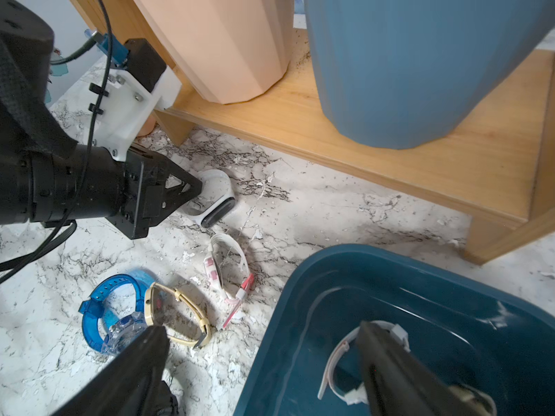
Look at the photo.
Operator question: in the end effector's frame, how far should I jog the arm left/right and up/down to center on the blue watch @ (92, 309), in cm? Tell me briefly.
It's 16.8 cm left and 10.7 cm down.
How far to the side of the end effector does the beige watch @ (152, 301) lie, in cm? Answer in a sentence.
The sideways correction needed to align the end effector with the beige watch @ (152, 301) is 9.5 cm left.
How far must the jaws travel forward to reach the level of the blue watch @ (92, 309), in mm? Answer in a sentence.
In the gripper's forward direction, the gap from the tips to the blue watch @ (92, 309) measures 105 mm.
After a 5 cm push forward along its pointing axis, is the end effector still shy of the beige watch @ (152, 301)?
yep
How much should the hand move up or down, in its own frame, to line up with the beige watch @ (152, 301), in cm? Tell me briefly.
You'd move 8.0 cm down.
